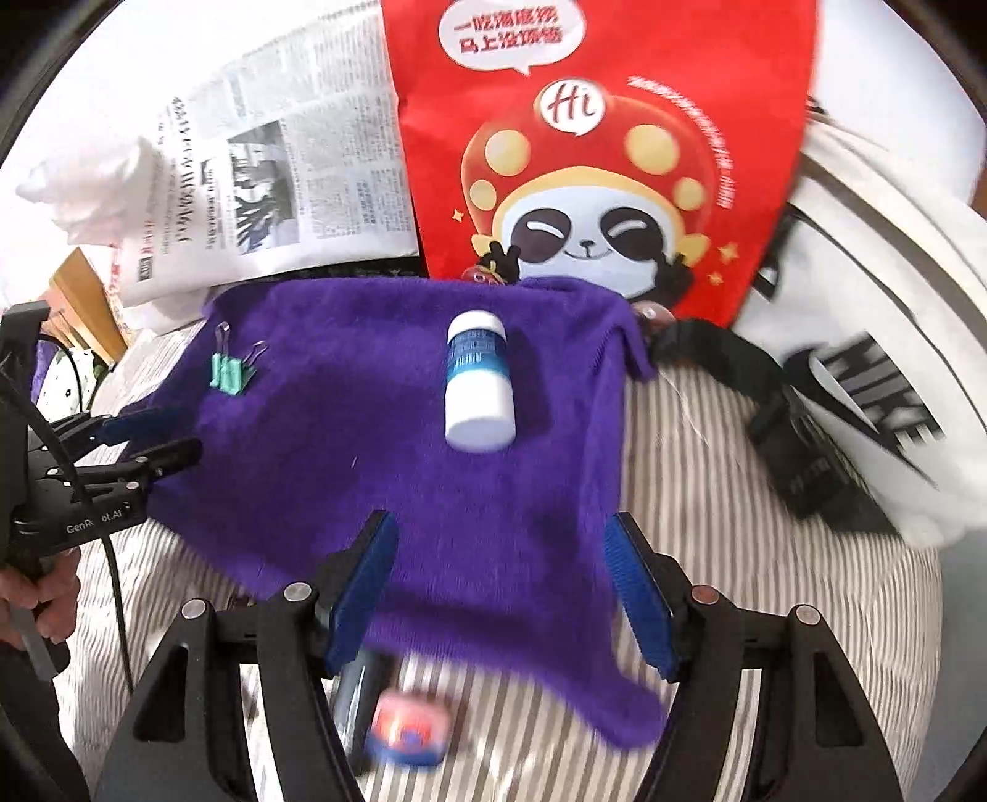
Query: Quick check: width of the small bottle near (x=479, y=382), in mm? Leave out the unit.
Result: 34
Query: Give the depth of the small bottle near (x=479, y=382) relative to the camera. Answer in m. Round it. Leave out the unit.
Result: 0.19
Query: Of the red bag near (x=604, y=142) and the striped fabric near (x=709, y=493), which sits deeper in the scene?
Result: striped fabric
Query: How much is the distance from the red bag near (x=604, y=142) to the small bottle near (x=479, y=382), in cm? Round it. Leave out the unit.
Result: 15
